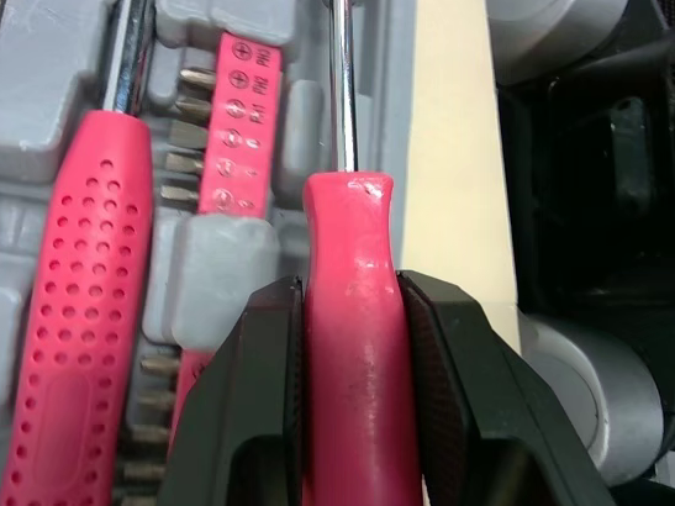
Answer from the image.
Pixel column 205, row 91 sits 12 cm from the camera.
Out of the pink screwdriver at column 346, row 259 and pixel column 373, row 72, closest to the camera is the pink screwdriver at column 346, row 259.
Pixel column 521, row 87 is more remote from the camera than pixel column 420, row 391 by 22 cm.
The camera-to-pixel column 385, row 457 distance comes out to 8 cm.
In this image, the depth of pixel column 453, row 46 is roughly 14 cm.
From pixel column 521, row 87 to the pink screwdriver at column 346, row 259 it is 26 cm.
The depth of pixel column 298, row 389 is 7 cm.
